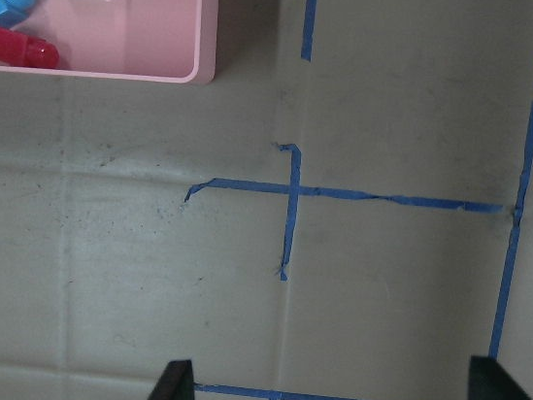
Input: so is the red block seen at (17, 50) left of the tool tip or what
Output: Yes.
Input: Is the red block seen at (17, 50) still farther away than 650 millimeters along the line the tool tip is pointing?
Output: No.
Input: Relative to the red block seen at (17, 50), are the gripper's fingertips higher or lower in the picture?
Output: Lower.
